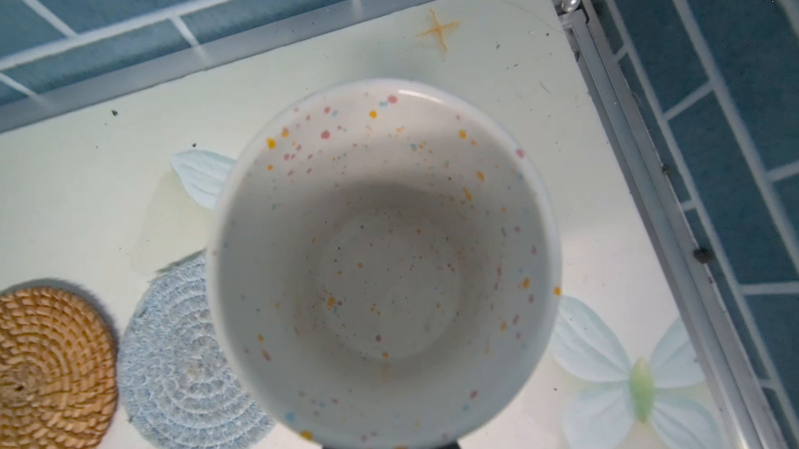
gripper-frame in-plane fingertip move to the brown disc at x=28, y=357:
left: 8.1 in / down: 1.6 in
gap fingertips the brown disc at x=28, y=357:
8.8 in
